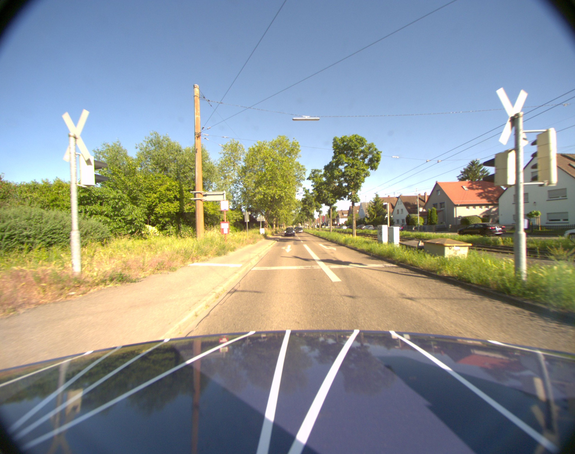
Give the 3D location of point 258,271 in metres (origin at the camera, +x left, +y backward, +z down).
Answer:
(1.16, -7.86, 1.65)

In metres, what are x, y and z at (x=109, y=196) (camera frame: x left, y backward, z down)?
(11.59, -13.04, -2.12)

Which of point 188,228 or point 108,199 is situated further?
point 188,228

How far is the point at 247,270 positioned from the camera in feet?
26.1

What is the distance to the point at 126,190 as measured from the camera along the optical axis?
16013 mm

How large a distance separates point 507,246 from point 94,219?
25.9 metres

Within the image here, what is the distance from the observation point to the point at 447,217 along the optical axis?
39.1m

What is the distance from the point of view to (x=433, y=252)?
758cm

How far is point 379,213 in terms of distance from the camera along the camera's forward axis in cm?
6142

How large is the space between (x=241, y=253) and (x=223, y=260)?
104 inches

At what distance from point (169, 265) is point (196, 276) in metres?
1.20

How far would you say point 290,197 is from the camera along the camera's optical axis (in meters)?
33.8

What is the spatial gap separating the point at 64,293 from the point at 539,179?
10171mm

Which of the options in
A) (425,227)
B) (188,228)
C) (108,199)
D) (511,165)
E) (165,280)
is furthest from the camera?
(425,227)

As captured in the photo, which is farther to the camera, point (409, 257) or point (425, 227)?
point (425, 227)

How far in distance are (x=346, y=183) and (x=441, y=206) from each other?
36.0 m

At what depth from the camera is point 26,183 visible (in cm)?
1281

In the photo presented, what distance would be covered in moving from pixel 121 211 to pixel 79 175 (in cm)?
1083

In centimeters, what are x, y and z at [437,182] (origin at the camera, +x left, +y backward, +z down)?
(-3027, -4108, -949)

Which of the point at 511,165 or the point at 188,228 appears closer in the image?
the point at 511,165

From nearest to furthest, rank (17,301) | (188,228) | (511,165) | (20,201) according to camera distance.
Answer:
(17,301), (511,165), (20,201), (188,228)

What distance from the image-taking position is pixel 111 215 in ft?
45.4

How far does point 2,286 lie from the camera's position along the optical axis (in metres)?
3.69
